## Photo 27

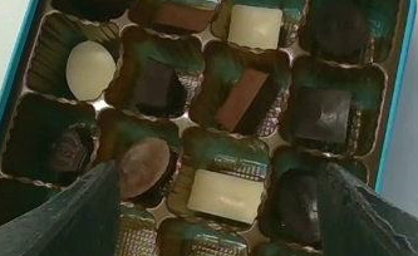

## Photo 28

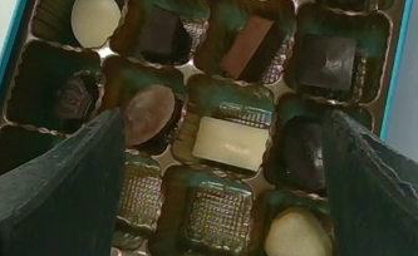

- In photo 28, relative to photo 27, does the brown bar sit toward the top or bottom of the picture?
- Top.
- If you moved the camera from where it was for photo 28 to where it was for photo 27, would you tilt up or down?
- Up.
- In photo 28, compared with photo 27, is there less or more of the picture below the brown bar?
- More.
